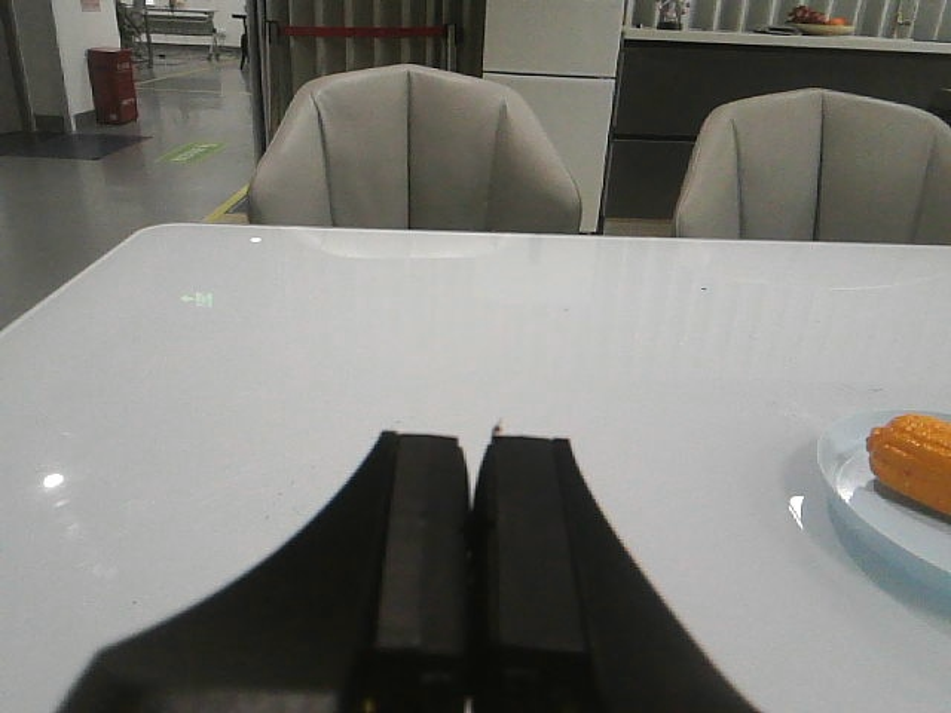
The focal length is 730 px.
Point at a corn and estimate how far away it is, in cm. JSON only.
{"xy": [910, 452], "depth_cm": 41.6}
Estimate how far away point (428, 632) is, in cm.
7.6
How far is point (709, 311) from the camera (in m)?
0.699
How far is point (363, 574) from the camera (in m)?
0.080
